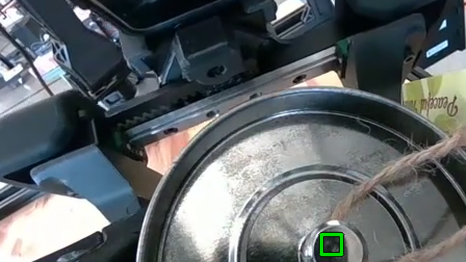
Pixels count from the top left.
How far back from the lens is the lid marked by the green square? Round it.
3 inches
